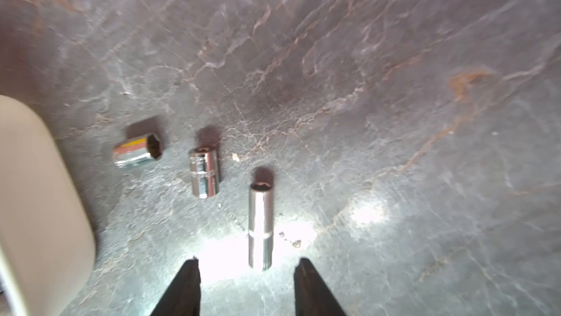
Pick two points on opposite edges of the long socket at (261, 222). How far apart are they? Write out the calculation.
True size ≈ 4.9 cm
Edge pixels: (260, 268), (262, 182)
Size in the image = √((262 − 260)² + (268 − 182)²) = 86 px
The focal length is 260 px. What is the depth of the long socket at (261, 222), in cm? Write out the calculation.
Depth = focal length × true size / size in the image = 260 × 4.9 / 86 = 14.8 cm
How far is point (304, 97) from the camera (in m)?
0.148
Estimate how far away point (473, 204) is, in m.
0.141
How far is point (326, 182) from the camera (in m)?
0.153
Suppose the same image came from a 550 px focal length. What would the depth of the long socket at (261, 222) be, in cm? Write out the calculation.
Depth = focal length × true size / size in the image = 550 × 4.9 / 86 = 31.3 cm
